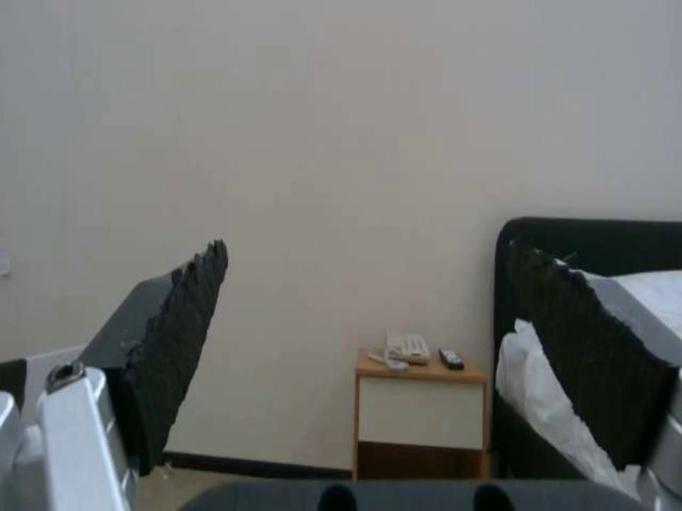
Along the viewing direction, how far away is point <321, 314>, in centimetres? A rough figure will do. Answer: roughly 138 centimetres
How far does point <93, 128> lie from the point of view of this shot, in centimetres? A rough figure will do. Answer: roughly 149 centimetres
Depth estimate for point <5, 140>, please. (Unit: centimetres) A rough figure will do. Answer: roughly 153 centimetres
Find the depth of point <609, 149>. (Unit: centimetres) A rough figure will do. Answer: roughly 128 centimetres
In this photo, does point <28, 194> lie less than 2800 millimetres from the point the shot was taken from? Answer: yes
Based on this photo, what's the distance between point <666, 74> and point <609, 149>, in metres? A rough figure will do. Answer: roughly 0.27 metres
